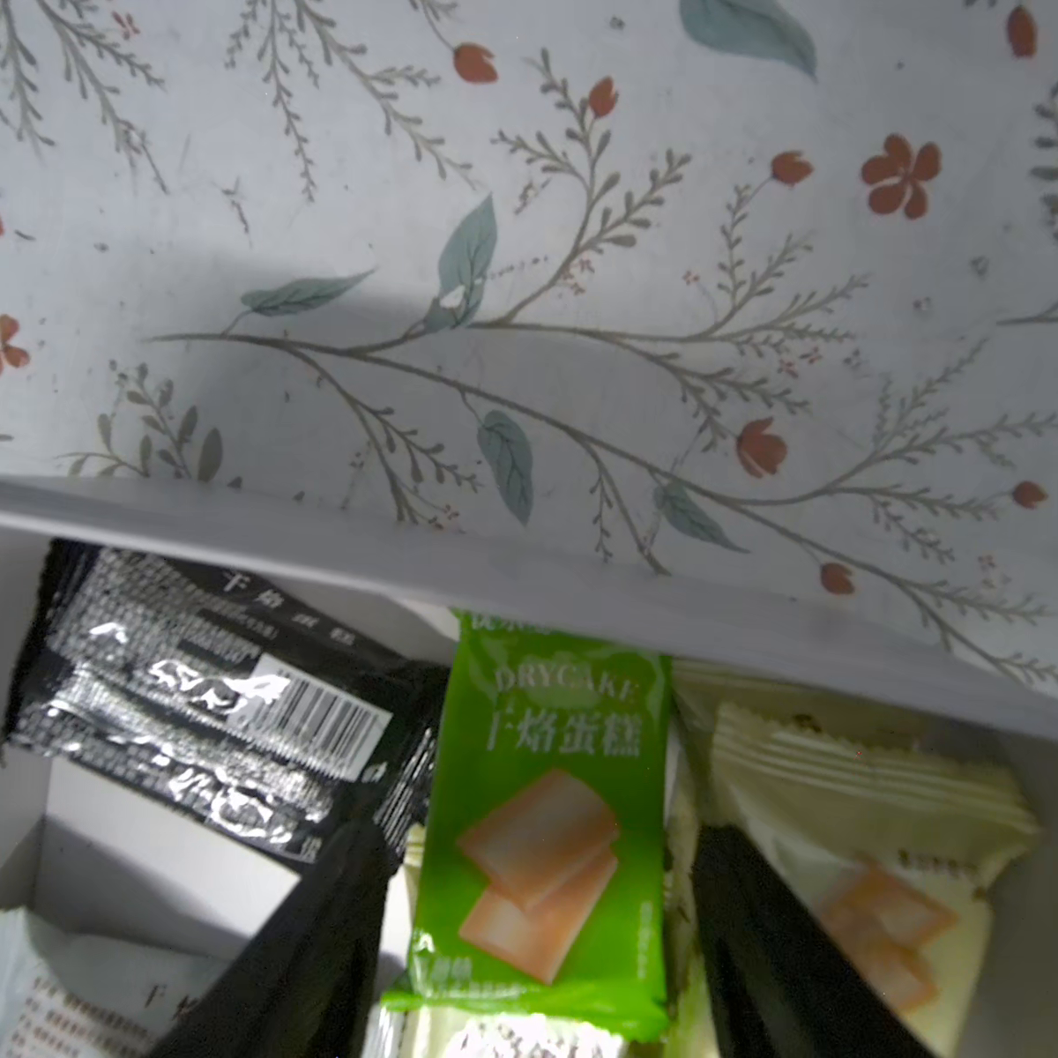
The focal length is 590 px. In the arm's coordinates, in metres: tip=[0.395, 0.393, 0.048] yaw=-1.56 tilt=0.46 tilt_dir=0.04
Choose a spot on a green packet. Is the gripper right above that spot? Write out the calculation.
Green packet: at (544, 733)
Going straight down, the gripper lands at: (551, 823)
Offset right in the image ≈ -0.002 m
Offset up in the image ≈ 0.014 m
Image right, in the arm's axes = (cos(yaw), sin(yaw)) = (cos(-1.56), sin(-1.56)) = (0.011, -1.000)
Image up, in the arm's axes = (-sin(yaw), cos(yaw)) = (1.000, 0.011)
Move = offset right * image right + offset up * image up = -0.002 * (0.011, -1.000) + 0.014 * (1.000, 0.011) = (0.014, 0.002) m
Target = tip + move = (0.395, 0.393) + (0.014, 0.002) = (0.409, 0.395) m
Length of the move = sqrt(0.014^2 + 0.002^2) = 0.014 m
Lined up (within 0.02 m)? 0.014 < 0.02, so yes
